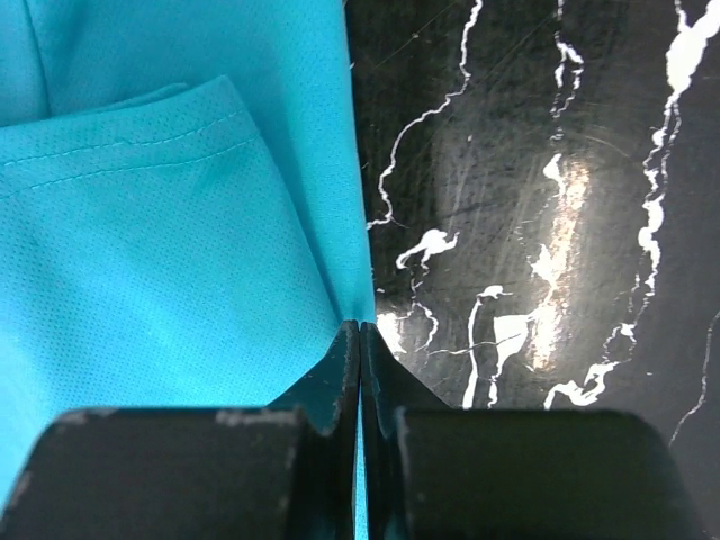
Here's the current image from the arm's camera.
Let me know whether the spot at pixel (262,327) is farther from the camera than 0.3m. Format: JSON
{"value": false}
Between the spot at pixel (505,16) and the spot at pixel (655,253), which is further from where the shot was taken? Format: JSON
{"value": "spot at pixel (655,253)"}
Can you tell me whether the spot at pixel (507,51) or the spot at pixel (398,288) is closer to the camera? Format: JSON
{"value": "spot at pixel (507,51)"}
